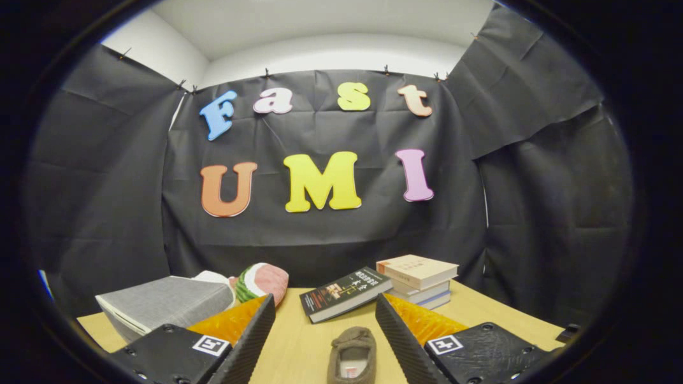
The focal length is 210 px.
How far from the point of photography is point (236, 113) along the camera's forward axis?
3.419ft

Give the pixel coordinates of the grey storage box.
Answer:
(164,304)

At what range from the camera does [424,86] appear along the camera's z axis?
114.7 centimetres

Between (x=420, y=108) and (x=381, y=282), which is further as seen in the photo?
(x=420, y=108)

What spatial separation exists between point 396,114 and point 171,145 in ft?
4.575

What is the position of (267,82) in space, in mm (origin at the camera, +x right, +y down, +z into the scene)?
(-467, -836, 1097)

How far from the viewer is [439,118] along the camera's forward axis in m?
1.065

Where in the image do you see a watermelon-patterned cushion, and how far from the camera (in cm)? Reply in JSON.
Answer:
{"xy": [261, 282], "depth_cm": 53.0}

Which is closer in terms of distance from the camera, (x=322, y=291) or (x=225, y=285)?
(x=225, y=285)

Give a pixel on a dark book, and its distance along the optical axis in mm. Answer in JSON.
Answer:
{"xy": [344, 293], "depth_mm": 518}

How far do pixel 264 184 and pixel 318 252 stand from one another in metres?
0.465

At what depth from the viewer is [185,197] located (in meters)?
0.907

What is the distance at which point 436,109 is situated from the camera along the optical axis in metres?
1.085

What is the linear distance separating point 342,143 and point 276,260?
735 mm

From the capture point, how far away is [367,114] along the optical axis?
3.520 ft

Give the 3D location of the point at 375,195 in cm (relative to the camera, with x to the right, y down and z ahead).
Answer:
(16.4, 2.0, 97.8)

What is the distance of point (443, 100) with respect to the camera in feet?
3.606

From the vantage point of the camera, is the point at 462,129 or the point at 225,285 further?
the point at 462,129

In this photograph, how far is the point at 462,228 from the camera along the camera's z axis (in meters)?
0.939

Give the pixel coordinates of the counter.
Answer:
[294, 367]

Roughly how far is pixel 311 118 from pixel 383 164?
47.5 cm
